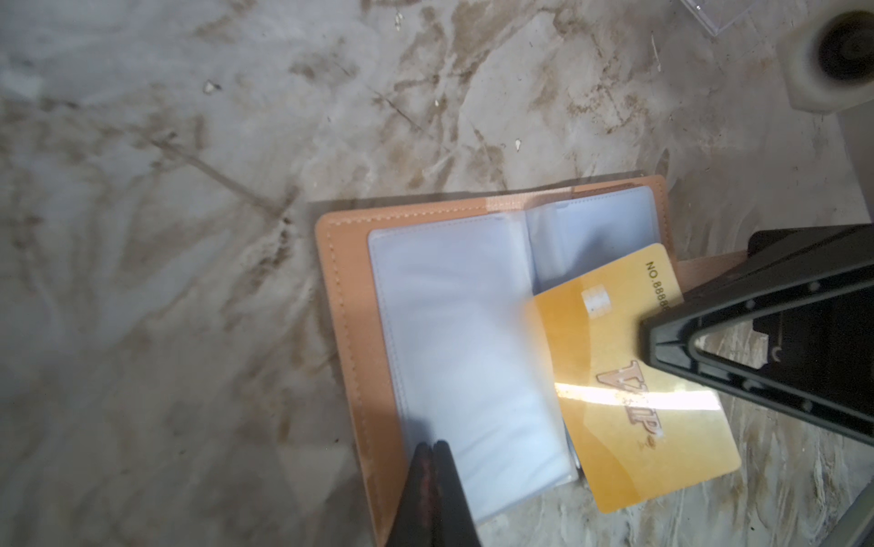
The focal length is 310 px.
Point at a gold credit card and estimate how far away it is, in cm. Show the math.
Pixel: (615, 360)
Edges: (592, 271), (670, 492)
Span in pixels = √((670 − 592)² + (492 − 271)²) = 234 px
True span ≈ 8.1 cm
Depth = focal length × true span / span in pixels = 310 × 8.1 / 234 = 10.7 cm
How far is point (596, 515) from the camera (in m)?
0.130
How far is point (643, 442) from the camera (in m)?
0.112
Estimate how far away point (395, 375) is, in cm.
9.5
